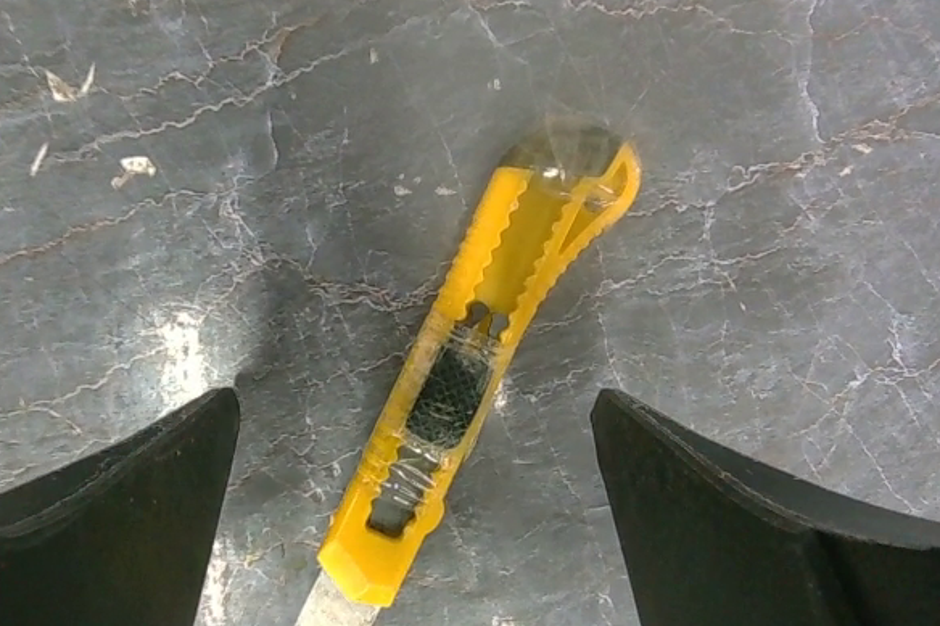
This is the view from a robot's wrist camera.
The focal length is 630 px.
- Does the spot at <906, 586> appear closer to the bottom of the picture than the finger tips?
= yes
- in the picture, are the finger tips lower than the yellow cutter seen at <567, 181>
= yes
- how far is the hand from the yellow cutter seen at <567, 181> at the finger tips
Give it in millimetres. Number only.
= 63
